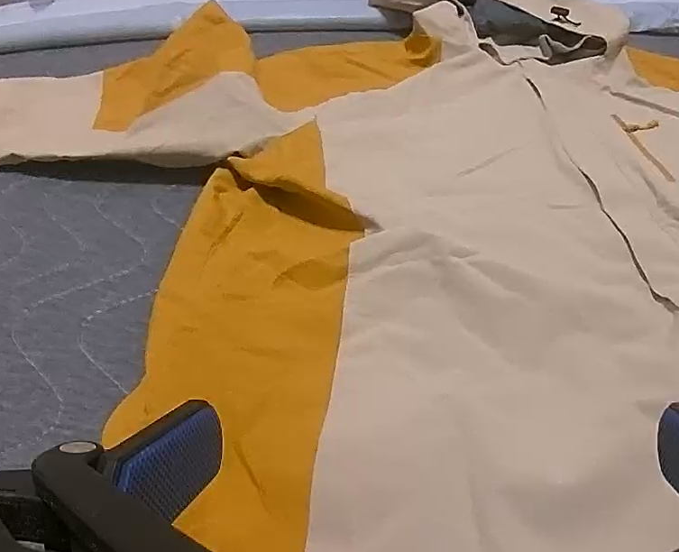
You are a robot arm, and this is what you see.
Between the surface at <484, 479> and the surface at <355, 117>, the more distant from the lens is the surface at <355, 117>.
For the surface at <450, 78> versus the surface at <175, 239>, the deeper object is the surface at <450, 78>.
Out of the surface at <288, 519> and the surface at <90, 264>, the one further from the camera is the surface at <90, 264>.
